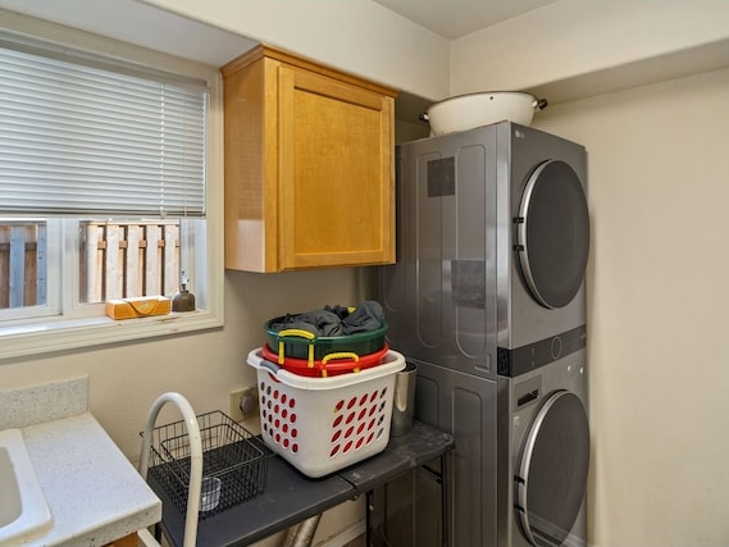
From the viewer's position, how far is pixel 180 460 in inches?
54.4

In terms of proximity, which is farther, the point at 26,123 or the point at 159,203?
the point at 159,203

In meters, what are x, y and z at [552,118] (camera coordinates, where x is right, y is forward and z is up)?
(0.91, 2.10, 0.75)

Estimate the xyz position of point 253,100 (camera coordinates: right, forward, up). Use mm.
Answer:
(-385, 1460, 595)

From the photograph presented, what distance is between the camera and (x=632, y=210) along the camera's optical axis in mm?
1906

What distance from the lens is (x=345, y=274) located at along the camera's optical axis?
209 centimetres

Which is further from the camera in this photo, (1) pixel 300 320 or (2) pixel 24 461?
(1) pixel 300 320

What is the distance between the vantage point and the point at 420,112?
2.21m

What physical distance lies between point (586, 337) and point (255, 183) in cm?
160

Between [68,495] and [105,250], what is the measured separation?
87 cm

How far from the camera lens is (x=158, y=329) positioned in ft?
4.85

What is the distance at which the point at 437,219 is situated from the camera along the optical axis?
1723 millimetres

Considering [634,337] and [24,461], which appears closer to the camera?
[24,461]

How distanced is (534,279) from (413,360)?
60 cm

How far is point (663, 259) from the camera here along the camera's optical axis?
1836mm

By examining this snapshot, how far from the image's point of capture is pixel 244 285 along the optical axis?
1.72 metres

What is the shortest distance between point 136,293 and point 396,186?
3.75 feet

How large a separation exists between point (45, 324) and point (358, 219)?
1.13 meters

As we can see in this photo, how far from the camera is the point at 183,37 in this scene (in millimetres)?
1350

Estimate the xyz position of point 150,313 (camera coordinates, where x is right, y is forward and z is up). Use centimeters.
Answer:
(-77, 152, -14)

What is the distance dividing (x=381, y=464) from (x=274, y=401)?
1.36 feet

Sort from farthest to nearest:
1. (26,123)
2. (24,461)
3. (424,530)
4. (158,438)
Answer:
(424,530) → (158,438) → (26,123) → (24,461)

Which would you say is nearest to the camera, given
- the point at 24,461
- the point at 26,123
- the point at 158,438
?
the point at 24,461
